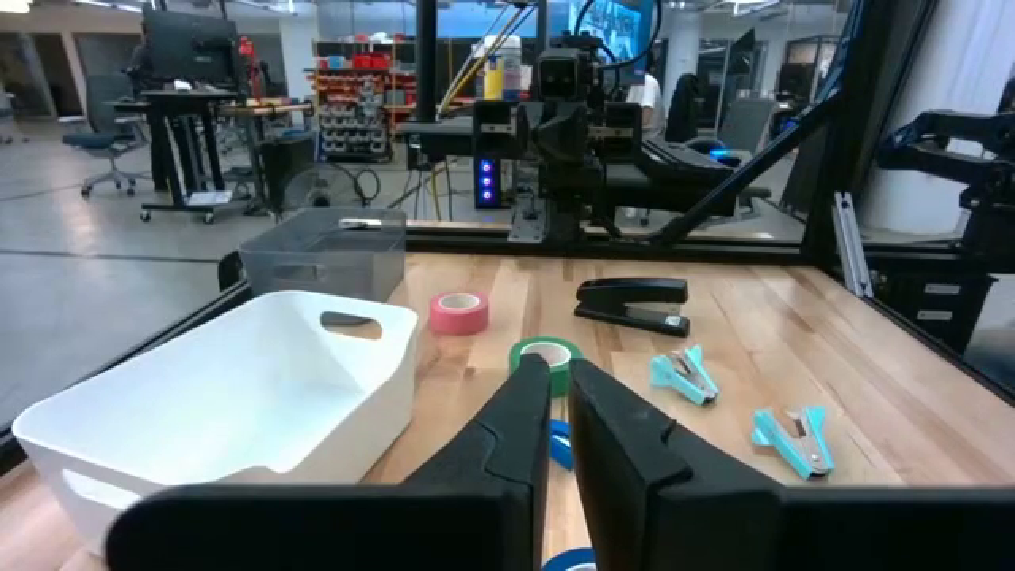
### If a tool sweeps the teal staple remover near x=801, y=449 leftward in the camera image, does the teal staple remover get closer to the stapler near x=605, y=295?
yes

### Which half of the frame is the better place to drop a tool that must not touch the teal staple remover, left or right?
left

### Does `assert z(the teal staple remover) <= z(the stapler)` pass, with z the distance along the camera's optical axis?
yes

